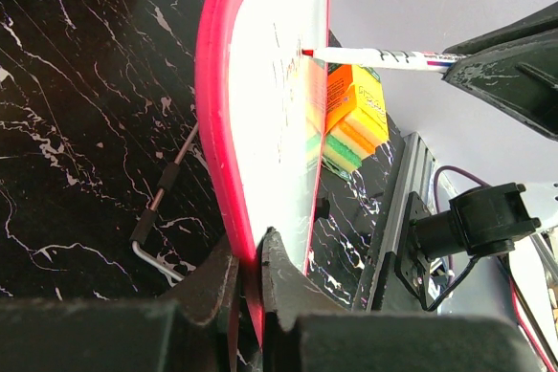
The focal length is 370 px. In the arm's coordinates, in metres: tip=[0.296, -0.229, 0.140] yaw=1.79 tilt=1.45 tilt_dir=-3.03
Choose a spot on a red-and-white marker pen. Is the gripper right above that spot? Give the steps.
Red-and-white marker pen: pixel (437, 62)
Going straight down, the gripper lands at: (248, 241)
Gap right in the image ~ 0.084 m
Gap up in the image ~ 0.114 m
Image right, in the arm's axes = (cos(yaw), sin(yaw)) = (cos(1.79), sin(1.79)) = (-0.217, 0.976)
Image up, in the arm's axes = (-sin(yaw), cos(yaw)) = (-0.976, -0.217)
Move = gap right * image right + gap up * image up = 0.084 * (-0.217, 0.976) + 0.114 * (-0.976, -0.217) = (-0.129, 0.057) m
Goal = tip + move = (0.296, -0.229) + (-0.129, 0.057) = (0.167, -0.172) m
Length of the move = sqrt((-0.129)**2 + 0.057**2) = 0.141 m
Lined up (within 0.02 m)? 0.141 >= 0.02, so no
